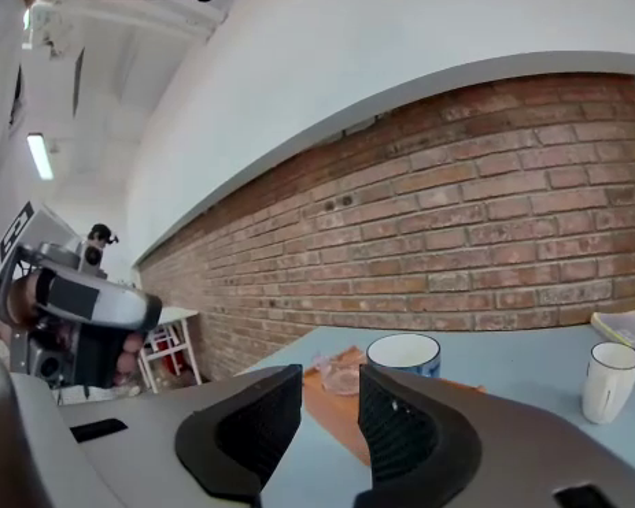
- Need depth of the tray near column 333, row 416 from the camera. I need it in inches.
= 9.6
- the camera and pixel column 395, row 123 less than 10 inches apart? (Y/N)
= N.
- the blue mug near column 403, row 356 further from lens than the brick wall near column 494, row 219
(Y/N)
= N.
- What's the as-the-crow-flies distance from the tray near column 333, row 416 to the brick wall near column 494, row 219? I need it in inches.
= 22.5
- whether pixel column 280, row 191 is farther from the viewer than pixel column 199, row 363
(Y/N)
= N.
